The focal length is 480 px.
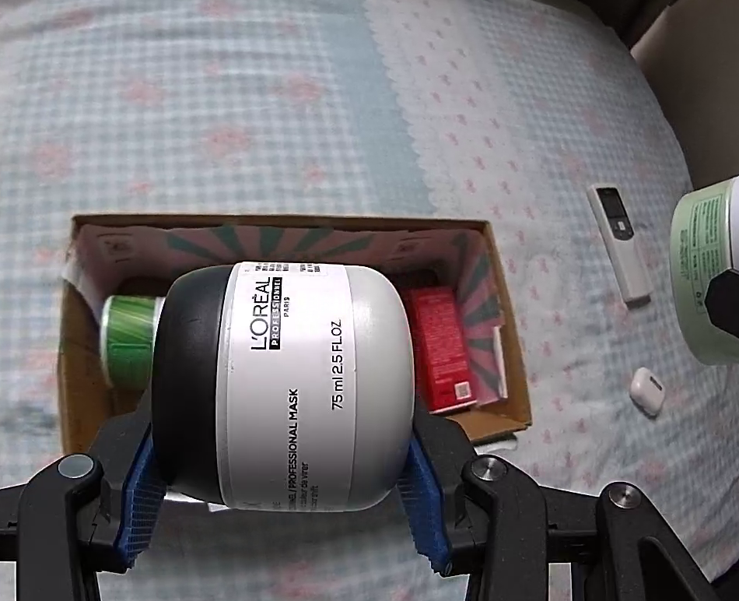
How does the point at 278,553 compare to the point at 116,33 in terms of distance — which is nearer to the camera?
the point at 278,553

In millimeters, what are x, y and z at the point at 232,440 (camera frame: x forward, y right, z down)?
(74, -22, 23)

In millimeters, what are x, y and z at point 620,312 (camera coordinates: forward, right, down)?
(532, 311, 21)

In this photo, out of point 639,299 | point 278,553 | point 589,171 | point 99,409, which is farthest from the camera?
point 589,171

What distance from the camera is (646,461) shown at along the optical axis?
0.481 metres

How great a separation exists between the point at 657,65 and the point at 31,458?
4.163 ft

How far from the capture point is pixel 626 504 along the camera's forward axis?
0.231 feet

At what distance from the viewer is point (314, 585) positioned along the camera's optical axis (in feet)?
1.098

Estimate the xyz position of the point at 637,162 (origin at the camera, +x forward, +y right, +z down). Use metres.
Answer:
(0.636, 0.424, -0.197)

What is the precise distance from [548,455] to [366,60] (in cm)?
48.0

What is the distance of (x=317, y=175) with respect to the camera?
44.6 centimetres

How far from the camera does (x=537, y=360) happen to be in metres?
0.477

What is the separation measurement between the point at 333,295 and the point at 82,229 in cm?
26.3

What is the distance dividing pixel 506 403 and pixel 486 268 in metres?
0.107

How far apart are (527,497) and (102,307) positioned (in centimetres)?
31.9

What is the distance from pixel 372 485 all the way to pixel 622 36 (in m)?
1.148

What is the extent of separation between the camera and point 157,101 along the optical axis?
41.3 cm

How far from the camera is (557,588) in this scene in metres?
0.399

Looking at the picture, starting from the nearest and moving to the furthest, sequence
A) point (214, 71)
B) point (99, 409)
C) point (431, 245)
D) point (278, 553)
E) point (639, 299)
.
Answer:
point (99, 409), point (278, 553), point (431, 245), point (214, 71), point (639, 299)

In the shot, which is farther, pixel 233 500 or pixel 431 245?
pixel 431 245

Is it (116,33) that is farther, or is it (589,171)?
(589,171)

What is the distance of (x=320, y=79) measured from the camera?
484 mm

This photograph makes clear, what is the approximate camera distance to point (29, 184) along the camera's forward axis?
13.56 inches
